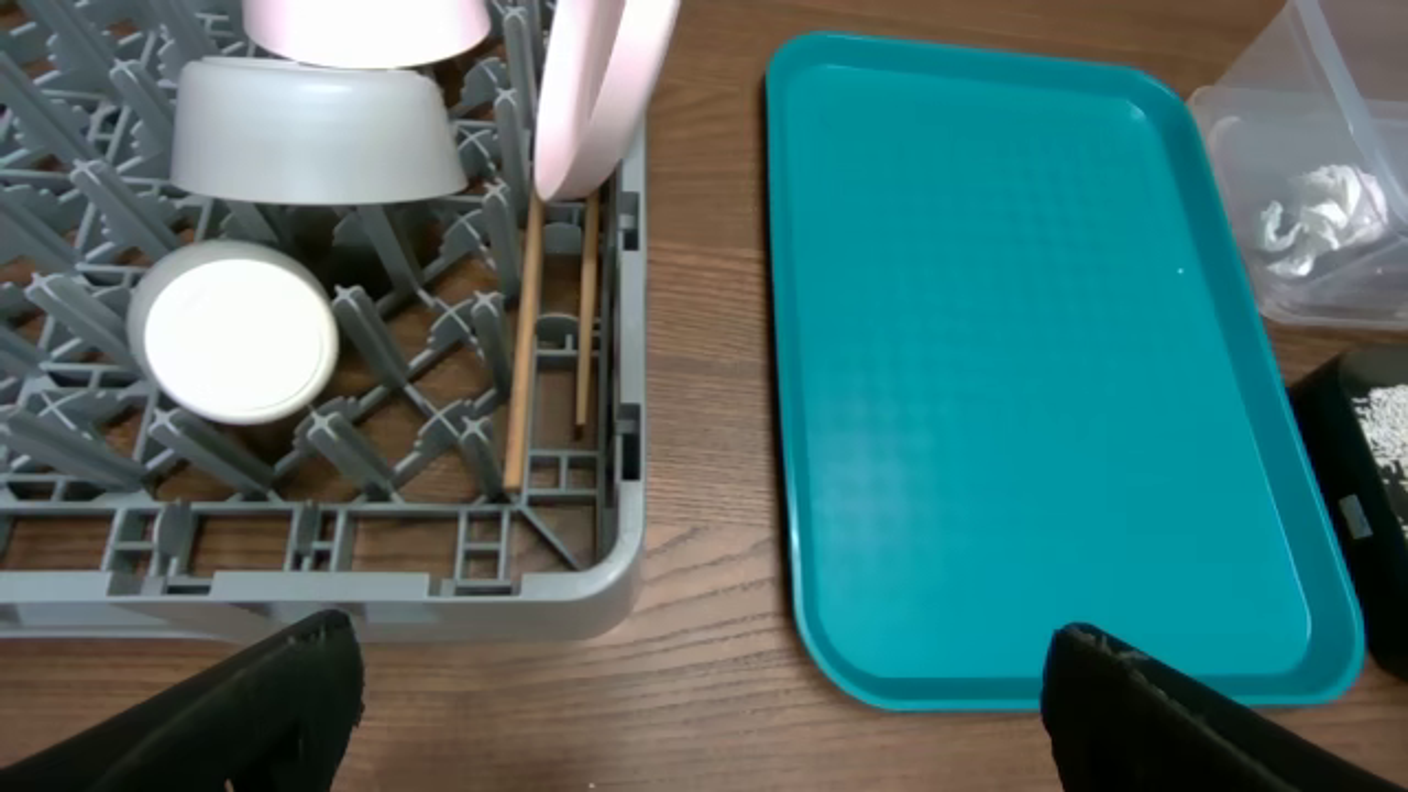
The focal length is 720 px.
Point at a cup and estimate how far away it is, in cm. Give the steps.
Location: (234, 333)
Opposite edges: (183, 407), (285, 254)
Apparent span = sqrt((285 - 183)^2 + (407 - 254)^2) = 184 px
True span ≈ 6.1 cm
Depth = focal length * true span / apparent span = 720 * 6.1 / 184 = 23.9 cm
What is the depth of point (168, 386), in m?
0.231
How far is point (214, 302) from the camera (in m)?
0.234
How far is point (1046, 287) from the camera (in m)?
0.434
